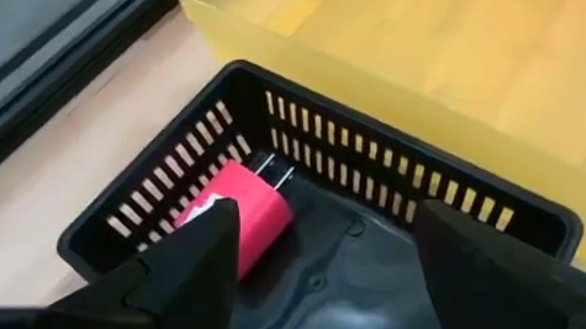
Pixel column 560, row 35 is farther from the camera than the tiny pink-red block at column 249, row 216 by 6cm.
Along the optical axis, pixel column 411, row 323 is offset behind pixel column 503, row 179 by 3cm.
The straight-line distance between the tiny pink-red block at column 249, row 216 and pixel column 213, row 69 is 13cm.
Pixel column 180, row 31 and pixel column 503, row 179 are 23cm apart.
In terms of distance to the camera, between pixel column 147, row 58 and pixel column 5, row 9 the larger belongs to pixel column 5, row 9.
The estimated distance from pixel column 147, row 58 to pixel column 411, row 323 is 23cm.
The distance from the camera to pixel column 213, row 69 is 29cm.
